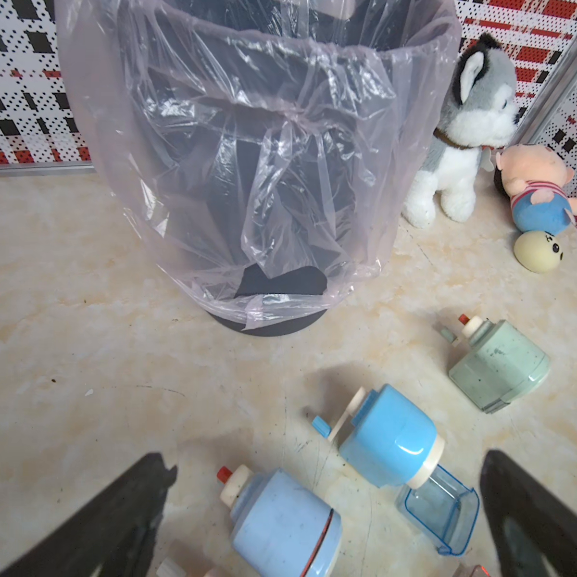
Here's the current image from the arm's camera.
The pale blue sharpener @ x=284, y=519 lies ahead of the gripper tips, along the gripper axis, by 2.4 in.
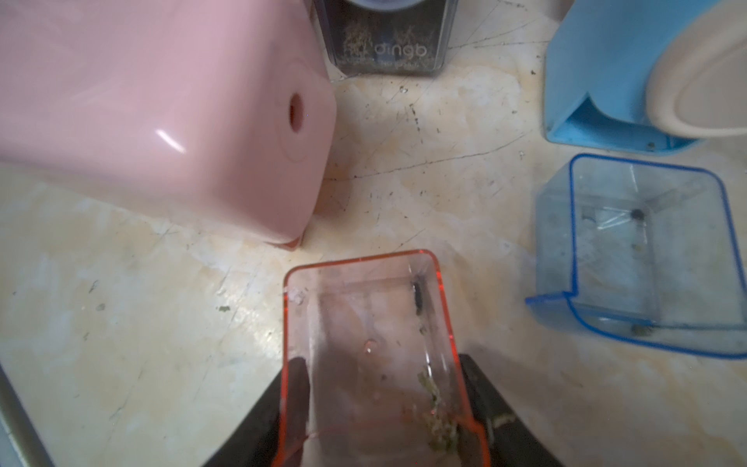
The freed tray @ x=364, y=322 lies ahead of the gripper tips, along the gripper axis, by 0.7 in.
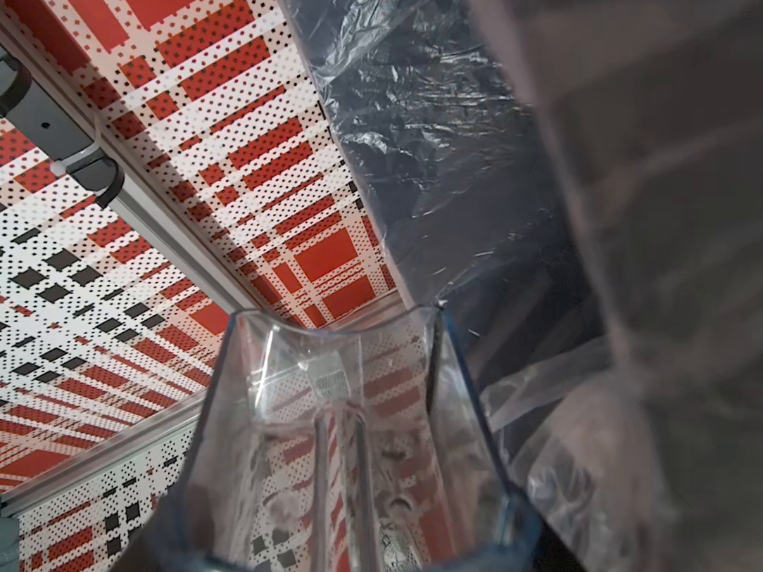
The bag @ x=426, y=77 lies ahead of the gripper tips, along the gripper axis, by 7.2 in.
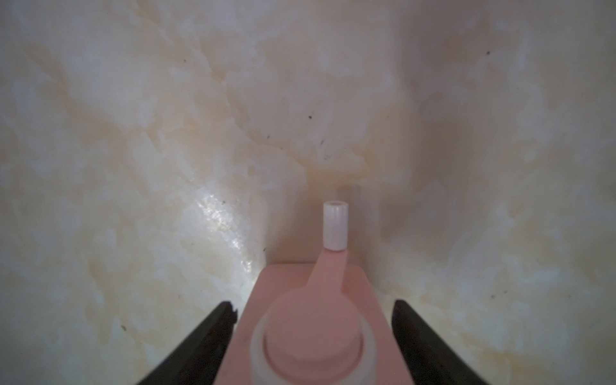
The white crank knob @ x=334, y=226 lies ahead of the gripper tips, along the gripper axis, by 0.8 in.
